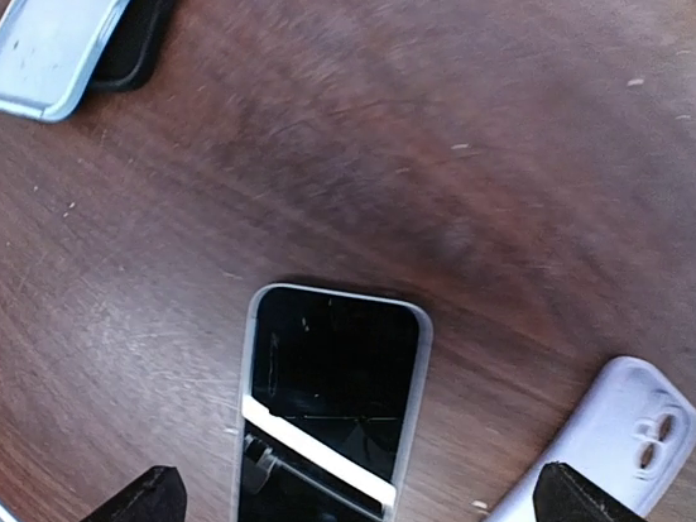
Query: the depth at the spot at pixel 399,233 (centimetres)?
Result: The spot at pixel 399,233 sits about 17.7 cm away.
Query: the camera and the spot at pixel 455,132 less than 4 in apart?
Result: no
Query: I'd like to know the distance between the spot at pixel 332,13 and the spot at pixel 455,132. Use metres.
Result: It comes to 0.081 m.
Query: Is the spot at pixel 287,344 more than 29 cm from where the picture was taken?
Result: no
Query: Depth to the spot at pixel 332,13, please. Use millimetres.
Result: About 180 mm from the camera.
